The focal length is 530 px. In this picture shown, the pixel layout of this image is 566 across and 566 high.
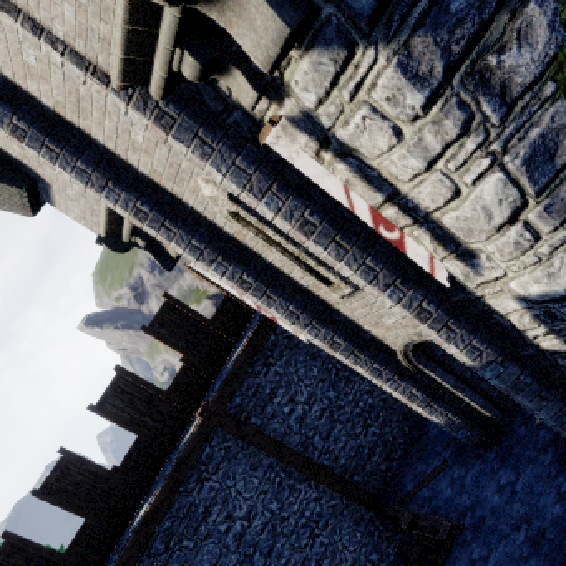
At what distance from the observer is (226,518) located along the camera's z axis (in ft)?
37.3

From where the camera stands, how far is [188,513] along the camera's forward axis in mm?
11172

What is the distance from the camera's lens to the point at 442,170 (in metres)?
5.64

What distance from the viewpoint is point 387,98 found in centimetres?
541

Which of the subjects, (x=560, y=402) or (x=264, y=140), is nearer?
(x=264, y=140)

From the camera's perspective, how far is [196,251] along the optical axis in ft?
31.0

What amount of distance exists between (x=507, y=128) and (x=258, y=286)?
526 cm

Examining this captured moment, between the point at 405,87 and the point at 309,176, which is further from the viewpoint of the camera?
the point at 309,176

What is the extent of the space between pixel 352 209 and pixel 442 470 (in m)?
7.37

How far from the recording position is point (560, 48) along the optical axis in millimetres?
4966

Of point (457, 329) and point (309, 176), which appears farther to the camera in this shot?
point (457, 329)

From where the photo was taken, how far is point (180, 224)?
935cm

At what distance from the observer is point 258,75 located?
5.95 metres

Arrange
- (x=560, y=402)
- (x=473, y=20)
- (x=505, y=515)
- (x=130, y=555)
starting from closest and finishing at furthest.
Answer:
(x=473, y=20) < (x=560, y=402) < (x=505, y=515) < (x=130, y=555)

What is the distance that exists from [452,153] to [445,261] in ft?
5.56

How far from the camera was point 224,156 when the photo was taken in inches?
263

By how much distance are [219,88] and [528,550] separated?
26.4 feet

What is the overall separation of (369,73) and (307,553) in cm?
1045

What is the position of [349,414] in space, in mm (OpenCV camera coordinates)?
(1685, 3317, 12935)

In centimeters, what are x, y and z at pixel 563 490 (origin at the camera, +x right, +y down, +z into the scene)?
(468, 343, 786)

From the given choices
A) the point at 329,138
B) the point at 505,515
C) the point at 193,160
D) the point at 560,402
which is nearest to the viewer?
the point at 329,138

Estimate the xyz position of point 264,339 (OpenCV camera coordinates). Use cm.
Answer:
(-37, 138, 1262)

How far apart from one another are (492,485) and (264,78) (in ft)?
26.5
